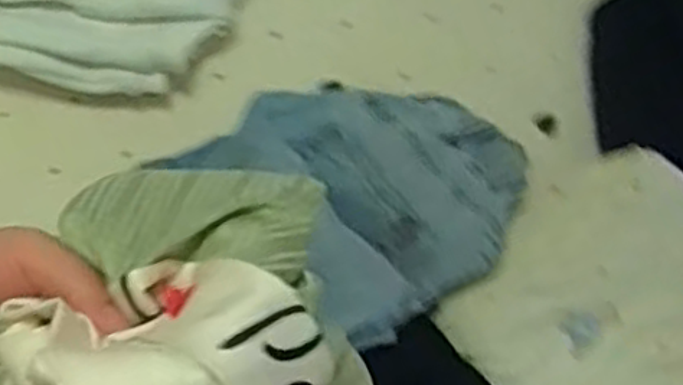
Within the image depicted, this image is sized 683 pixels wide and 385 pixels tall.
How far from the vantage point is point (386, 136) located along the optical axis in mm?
817

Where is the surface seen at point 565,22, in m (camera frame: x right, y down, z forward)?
(0.208, -0.161, 0.941)

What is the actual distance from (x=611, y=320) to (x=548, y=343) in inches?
2.30

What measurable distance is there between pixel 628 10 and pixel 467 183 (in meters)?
0.26

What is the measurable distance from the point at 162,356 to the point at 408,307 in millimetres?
484

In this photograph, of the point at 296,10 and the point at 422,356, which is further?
the point at 296,10

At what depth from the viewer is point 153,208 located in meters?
0.37

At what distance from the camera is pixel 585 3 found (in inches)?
37.49

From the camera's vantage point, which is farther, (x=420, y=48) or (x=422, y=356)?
(x=420, y=48)

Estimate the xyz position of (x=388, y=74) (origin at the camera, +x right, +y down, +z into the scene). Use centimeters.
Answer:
(4.1, -11.2, 90.5)

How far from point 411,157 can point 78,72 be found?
300mm

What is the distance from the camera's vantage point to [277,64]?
0.88 metres

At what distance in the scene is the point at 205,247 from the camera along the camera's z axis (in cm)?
36.1

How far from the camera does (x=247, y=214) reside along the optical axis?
14.53 inches

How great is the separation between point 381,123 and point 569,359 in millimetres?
259

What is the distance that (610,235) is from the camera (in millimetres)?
839

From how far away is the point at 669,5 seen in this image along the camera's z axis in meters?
0.93

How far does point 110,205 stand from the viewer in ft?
1.22

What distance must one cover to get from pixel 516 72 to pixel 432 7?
0.328ft

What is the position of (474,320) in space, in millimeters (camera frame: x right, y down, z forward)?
(112, 112, 818)

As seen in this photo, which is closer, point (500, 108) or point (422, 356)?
point (422, 356)
